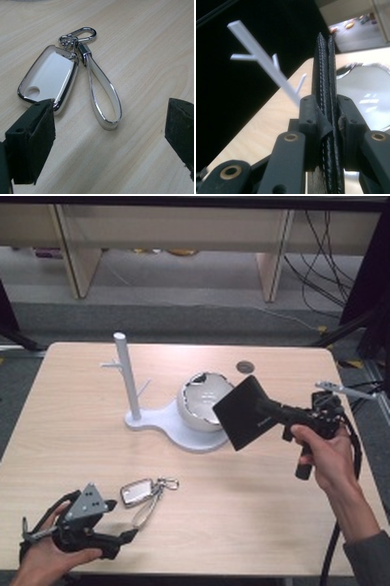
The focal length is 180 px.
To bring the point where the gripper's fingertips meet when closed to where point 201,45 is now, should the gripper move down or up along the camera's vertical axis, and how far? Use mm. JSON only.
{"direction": "up", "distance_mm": 313}

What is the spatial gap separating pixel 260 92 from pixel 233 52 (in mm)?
323

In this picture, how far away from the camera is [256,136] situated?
0.520 meters

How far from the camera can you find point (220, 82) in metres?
1.161

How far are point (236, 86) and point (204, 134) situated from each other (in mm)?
358

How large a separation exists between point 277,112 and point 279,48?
905mm

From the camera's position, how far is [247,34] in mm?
324

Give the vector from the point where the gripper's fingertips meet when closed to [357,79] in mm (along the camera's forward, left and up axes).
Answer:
(153, -81, 33)

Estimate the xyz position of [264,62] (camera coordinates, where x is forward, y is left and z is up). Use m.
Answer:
(0.351, 0.055, 0.067)

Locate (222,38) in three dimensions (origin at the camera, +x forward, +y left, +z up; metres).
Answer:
(1.144, 0.441, 0.369)

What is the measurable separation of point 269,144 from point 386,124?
1.021 ft

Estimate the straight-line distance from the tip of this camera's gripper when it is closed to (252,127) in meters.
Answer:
0.497

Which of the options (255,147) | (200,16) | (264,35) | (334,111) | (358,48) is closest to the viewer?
(334,111)

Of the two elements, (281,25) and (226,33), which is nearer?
(226,33)

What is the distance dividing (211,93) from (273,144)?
0.847m

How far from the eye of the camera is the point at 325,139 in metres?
0.084

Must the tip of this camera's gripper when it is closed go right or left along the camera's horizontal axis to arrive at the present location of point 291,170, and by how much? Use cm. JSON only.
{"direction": "left", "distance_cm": 1.9}

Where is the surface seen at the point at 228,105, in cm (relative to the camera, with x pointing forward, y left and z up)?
(119.7, 41.9, -5.6)

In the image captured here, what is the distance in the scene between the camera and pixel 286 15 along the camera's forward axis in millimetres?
1346

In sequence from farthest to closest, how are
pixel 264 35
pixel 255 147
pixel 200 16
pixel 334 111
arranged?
pixel 264 35 → pixel 200 16 → pixel 255 147 → pixel 334 111

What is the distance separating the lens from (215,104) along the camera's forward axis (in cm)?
115.8

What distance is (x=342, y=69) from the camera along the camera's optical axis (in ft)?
0.913

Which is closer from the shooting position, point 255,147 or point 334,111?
point 334,111

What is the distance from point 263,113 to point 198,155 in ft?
2.597

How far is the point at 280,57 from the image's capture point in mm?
1363

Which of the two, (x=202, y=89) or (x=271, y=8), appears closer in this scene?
(x=202, y=89)

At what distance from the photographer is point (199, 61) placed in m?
1.096
